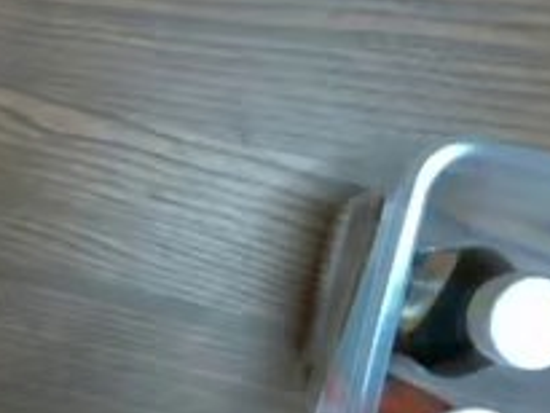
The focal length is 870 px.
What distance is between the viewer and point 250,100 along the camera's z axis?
389mm

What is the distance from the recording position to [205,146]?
0.38 m

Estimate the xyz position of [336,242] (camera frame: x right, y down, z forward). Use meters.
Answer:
(0.026, 0.017, 0.396)

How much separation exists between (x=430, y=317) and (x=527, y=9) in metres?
0.17

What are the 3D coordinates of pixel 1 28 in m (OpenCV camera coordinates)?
(-0.117, -0.076, 0.366)

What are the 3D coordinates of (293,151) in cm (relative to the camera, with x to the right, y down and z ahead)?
(0.7, -2.4, 39.3)

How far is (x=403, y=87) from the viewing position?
406 millimetres

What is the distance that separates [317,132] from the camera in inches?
15.57

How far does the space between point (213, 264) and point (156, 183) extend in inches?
1.69

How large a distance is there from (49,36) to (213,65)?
0.235 ft

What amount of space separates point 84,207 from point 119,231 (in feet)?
0.06

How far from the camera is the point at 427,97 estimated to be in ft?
1.34

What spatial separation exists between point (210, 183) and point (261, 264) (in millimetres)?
42

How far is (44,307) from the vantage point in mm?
365

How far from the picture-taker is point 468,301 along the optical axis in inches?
12.02

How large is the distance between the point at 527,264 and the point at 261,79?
149 mm

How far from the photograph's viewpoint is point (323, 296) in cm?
39.4

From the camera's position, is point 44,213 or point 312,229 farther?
point 312,229

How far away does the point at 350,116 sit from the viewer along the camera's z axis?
0.40 metres
